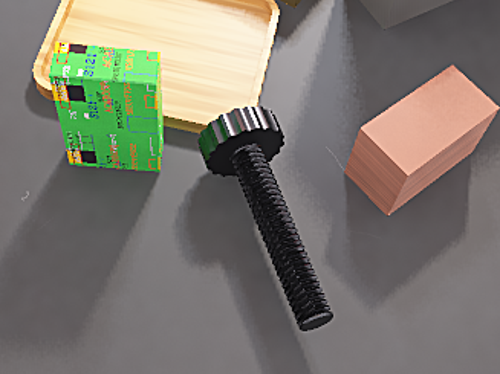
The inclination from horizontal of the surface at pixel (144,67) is 0°.
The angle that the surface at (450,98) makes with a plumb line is 90°.
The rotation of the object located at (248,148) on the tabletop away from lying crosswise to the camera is 70°.
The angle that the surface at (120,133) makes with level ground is 90°.
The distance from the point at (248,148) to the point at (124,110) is 7.2 centimetres.
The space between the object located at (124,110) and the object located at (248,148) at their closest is 2.1 centimetres.
